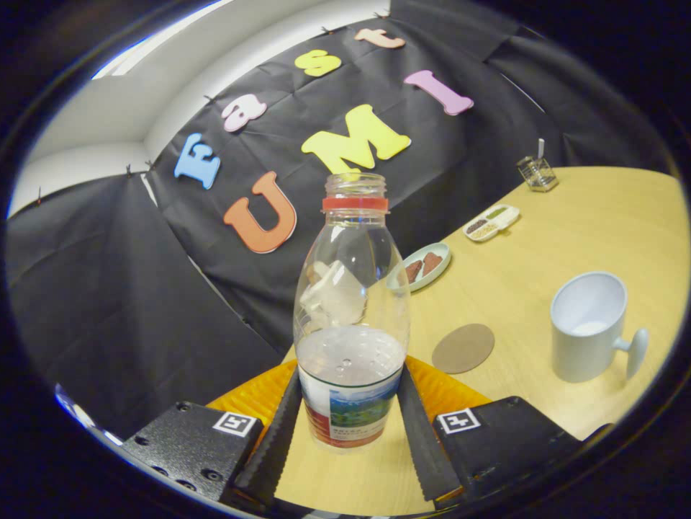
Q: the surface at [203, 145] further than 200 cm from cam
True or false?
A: False.
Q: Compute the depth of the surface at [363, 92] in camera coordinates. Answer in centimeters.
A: Roughly 70.2 cm.
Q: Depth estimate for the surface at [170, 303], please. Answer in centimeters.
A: Roughly 74.2 cm.
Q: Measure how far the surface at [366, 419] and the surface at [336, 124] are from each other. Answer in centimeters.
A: Roughly 96.7 cm.
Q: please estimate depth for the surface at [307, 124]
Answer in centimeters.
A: Roughly 77.3 cm.
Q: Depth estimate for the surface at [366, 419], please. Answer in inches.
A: Roughly 3.9 in.
